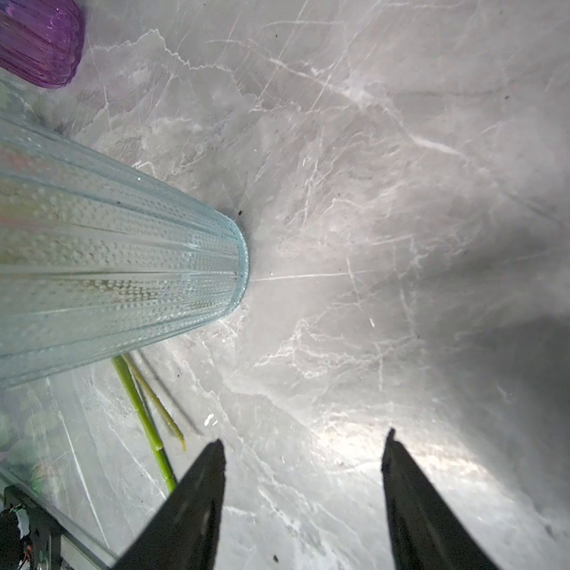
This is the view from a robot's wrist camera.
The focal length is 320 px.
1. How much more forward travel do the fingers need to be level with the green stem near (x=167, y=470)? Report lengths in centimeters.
9.1cm
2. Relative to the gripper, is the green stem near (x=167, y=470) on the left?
yes
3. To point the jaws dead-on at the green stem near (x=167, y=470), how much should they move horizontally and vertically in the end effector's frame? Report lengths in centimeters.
left by 9.7cm / down by 14.1cm
